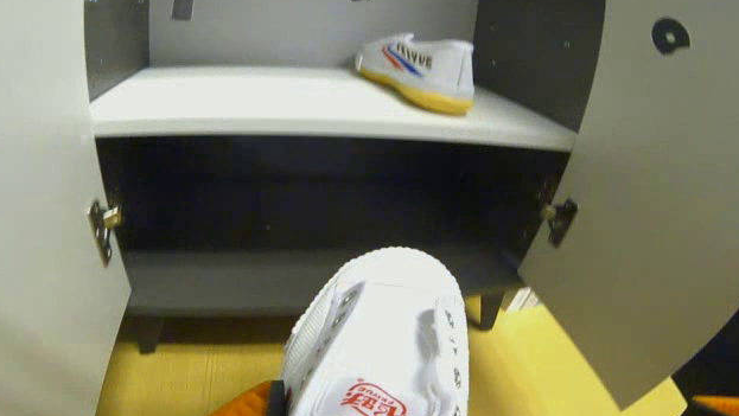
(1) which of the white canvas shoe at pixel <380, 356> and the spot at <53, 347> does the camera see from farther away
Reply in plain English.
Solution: In this photo, of the white canvas shoe at pixel <380, 356> and the spot at <53, 347>, the more distant one is the spot at <53, 347>.
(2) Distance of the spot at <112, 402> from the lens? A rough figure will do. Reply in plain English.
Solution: The spot at <112, 402> lies at roughly 30 cm from the camera.
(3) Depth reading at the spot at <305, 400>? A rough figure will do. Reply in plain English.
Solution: The spot at <305, 400> is at a depth of 10 cm.
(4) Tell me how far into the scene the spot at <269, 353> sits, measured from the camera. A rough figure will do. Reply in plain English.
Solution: The camera's distance to the spot at <269, 353> comes out to 42 cm.
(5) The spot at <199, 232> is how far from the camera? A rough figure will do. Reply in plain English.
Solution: Along the camera's viewing axis, the spot at <199, 232> is 41 cm out.
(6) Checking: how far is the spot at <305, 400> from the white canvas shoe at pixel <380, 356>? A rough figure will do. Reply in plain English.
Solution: distance from the spot at <305, 400> to the white canvas shoe at pixel <380, 356> is roughly 3 cm
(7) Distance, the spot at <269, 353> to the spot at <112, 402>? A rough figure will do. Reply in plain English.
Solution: The spot at <112, 402> lies at a distance from the spot at <269, 353> of about 20 cm.
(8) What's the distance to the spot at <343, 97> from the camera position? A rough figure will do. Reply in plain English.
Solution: The spot at <343, 97> has a depth from the camera of 34 cm.
